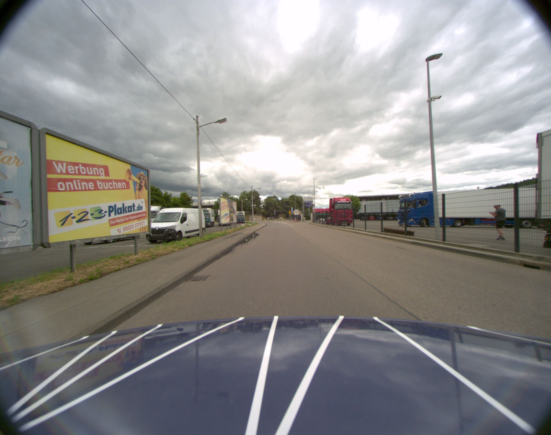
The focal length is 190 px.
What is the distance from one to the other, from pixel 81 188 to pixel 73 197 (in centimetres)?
32

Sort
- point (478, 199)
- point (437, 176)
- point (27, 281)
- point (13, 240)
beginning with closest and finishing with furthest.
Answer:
1. point (13, 240)
2. point (27, 281)
3. point (437, 176)
4. point (478, 199)

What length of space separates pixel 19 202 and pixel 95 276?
233cm

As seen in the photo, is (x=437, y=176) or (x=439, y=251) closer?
(x=439, y=251)

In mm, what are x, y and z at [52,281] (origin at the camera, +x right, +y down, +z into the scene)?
(-5573, 1539, 4815)

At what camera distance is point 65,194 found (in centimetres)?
490

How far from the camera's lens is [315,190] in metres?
40.3

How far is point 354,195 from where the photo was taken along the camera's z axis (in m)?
67.4

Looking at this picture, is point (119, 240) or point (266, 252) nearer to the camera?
point (119, 240)

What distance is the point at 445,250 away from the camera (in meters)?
7.83

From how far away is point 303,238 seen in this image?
1468 centimetres

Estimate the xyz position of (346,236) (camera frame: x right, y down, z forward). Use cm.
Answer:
(544, 132, 1500)

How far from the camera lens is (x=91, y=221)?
561 centimetres

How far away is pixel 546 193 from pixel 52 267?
15837 millimetres

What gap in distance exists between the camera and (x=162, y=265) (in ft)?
22.3

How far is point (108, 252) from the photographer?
10.4 meters

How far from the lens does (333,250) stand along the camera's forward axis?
922cm

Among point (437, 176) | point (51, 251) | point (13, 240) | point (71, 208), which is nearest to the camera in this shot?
point (13, 240)

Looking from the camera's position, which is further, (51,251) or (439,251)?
(439,251)

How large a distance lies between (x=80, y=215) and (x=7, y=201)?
4.70ft

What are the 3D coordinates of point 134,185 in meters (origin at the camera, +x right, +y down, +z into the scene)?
(-5.39, -1.28, 7.36)

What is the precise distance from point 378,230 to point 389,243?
22.9 feet

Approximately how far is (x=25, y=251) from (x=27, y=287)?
38.5 inches
